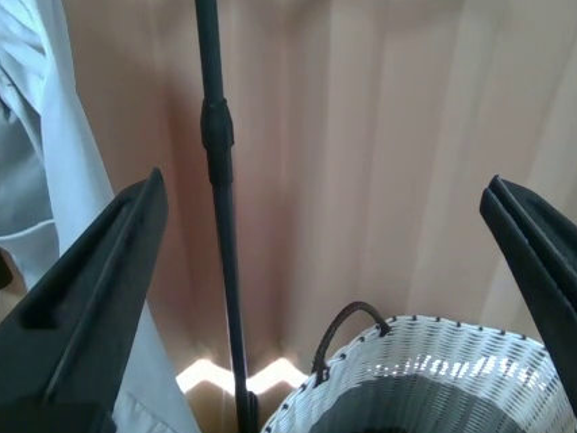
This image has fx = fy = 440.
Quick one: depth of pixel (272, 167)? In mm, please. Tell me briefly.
Along the camera's viewing axis, pixel (272, 167) is 770 millimeters out.
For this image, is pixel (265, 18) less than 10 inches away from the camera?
no
